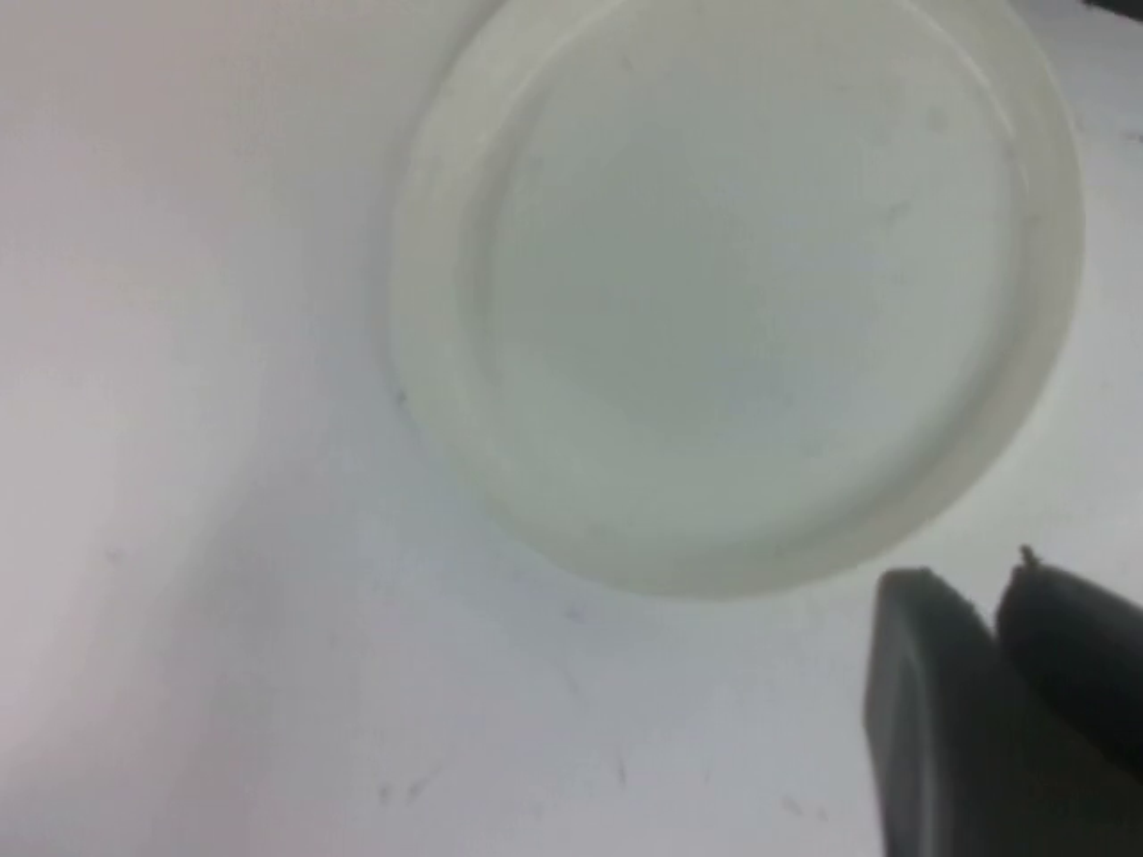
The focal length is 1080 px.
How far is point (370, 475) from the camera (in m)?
0.361
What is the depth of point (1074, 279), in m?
0.274
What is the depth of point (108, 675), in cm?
40.2
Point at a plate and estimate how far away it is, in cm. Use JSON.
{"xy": [736, 257], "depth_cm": 31.4}
